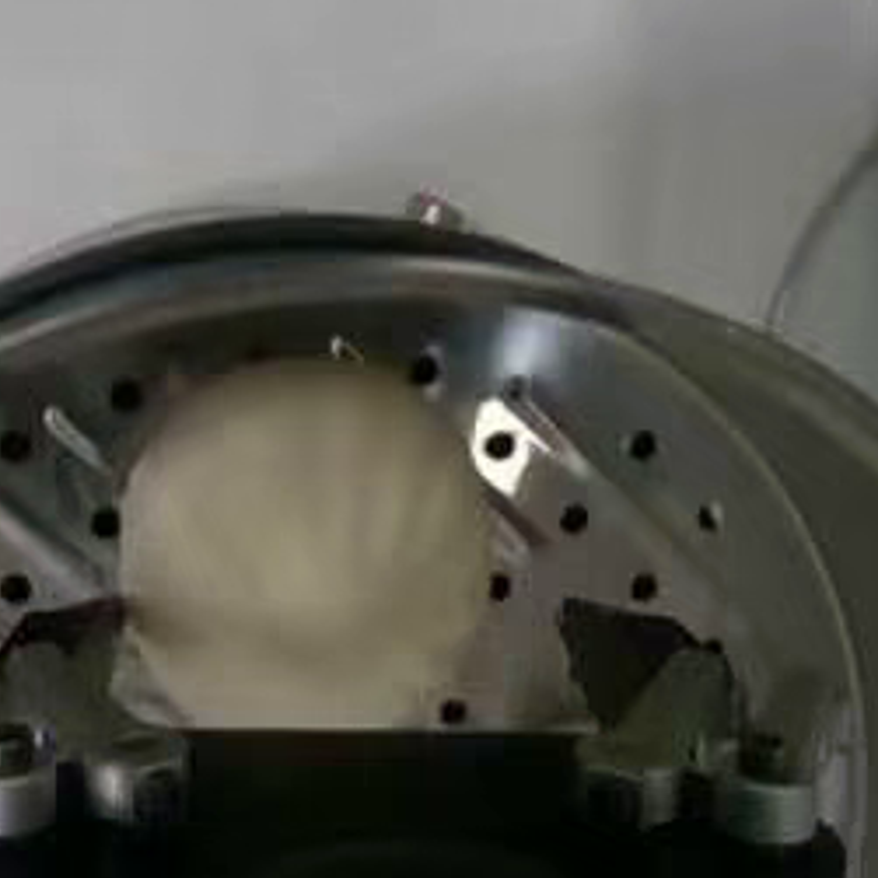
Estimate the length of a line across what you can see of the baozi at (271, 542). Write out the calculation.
Physical size ≈ 7.2 cm
Edge pixels: (121, 538), (495, 550)
Size in the image = √((495 - 121)² + (550 - 538)²) = 374 px
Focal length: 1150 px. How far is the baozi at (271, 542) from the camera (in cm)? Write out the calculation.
Distance from the camera = focal length × physical size / size in the image = 1150 × 7.2 / 374 = 22.1 cm
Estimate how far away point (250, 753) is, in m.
0.159
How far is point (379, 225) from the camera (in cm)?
17.9
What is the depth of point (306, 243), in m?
0.175
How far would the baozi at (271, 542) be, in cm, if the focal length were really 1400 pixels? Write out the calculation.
Distance from the camera = focal length × physical size / size in the image = 1400 × 7.2 / 374 = 27.0 cm
